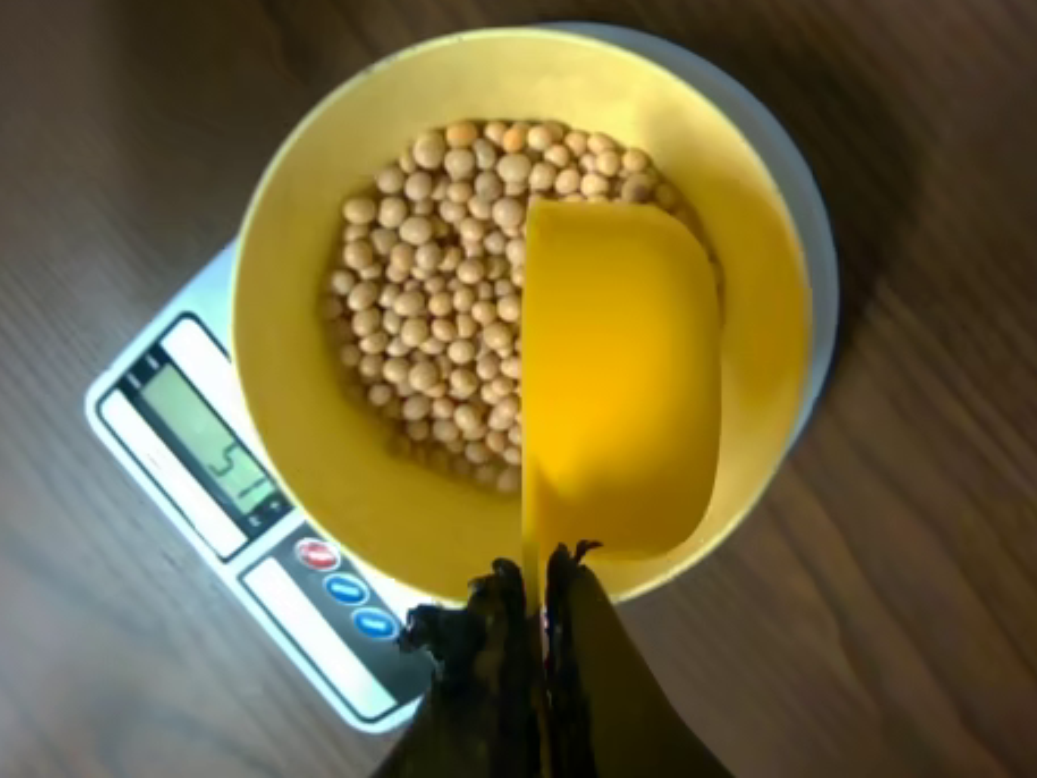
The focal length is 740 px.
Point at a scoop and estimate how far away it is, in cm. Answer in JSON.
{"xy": [620, 300], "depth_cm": 10.7}
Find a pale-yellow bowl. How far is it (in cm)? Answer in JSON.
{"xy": [423, 527], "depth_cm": 17.7}
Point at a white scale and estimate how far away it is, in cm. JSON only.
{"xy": [166, 404], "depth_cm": 23.3}
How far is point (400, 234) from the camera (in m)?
0.178
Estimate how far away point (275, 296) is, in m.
0.166
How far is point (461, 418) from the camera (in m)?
0.187
